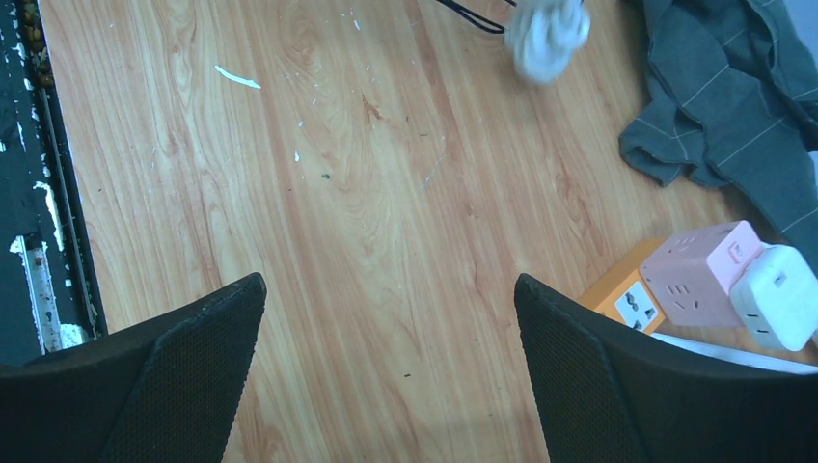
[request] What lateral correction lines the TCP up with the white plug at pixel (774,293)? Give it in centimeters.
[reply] 25.5 cm right
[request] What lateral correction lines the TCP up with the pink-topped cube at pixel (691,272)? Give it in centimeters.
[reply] 21.5 cm right
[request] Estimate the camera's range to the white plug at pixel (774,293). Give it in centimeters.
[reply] 27.8 cm
